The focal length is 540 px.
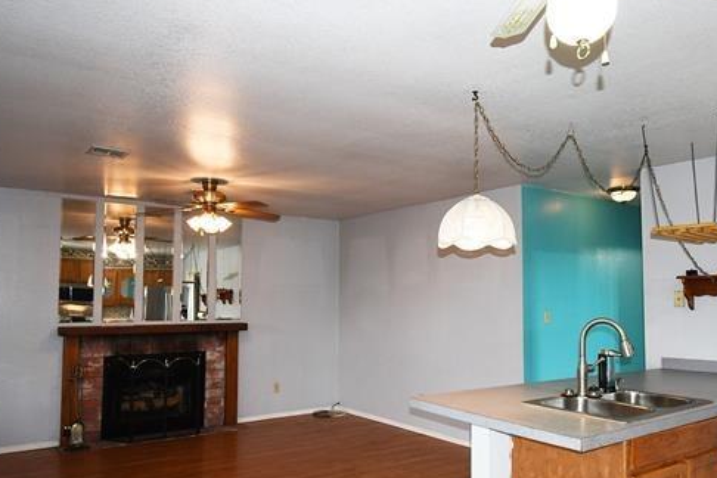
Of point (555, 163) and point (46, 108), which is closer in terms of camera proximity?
point (46, 108)

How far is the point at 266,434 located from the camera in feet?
18.3

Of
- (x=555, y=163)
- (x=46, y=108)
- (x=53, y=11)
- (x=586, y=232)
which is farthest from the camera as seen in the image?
(x=586, y=232)

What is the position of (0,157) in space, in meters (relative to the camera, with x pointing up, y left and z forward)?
(0.57, 2.54, 4.13)

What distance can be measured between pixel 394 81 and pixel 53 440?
4857mm

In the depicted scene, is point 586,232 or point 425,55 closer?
point 425,55

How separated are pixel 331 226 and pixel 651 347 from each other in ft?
13.9

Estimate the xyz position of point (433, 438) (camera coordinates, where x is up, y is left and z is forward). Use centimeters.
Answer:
(-198, -74, 525)

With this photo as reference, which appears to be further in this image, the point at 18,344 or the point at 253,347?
the point at 253,347

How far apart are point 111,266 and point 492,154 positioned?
4.06 metres

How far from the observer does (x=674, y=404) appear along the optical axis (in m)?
2.41

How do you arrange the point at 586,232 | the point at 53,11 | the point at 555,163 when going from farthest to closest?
the point at 586,232, the point at 555,163, the point at 53,11

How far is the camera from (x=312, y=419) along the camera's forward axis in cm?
626

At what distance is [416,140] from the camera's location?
3493 mm

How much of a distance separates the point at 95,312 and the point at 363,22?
185 inches

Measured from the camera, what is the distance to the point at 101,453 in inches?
196

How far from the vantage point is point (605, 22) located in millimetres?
1124

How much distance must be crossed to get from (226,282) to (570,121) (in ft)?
14.6

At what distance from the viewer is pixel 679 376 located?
129 inches

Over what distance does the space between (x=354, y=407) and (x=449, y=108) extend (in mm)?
4607

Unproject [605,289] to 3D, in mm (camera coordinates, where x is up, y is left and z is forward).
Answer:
(-505, -2458, 5198)

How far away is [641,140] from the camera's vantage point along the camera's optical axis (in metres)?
3.36

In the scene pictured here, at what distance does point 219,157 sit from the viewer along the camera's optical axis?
3.97m
